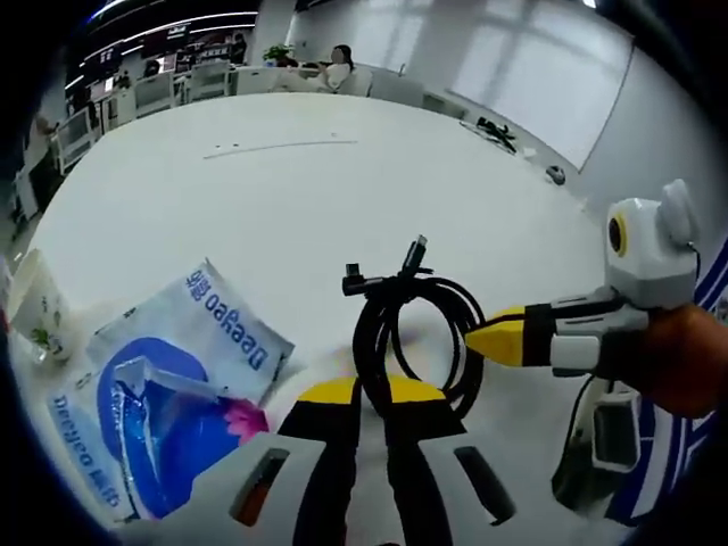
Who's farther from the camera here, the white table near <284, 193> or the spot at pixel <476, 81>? spot at pixel <476, 81>
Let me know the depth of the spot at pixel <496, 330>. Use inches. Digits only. 5.5
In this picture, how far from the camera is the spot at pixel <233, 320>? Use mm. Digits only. 131
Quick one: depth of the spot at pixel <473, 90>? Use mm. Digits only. 1860
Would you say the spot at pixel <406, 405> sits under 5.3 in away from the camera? Yes.
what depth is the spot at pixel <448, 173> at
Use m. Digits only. 0.446
